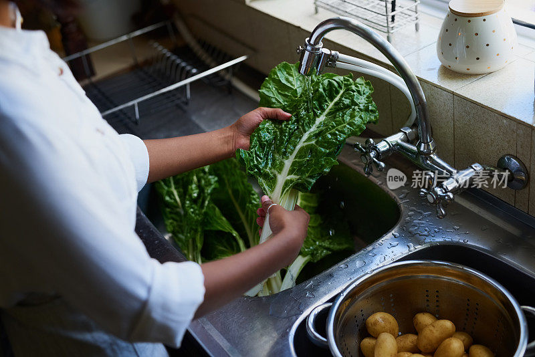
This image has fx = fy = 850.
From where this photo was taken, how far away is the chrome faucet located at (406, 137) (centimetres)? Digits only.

119.3

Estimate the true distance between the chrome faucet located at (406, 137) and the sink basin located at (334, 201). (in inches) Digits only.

8.8

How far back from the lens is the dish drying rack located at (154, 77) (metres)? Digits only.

1.666

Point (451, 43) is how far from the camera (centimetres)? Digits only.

115.3

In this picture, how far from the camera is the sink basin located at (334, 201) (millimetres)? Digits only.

1377

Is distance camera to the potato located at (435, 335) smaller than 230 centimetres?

Yes.

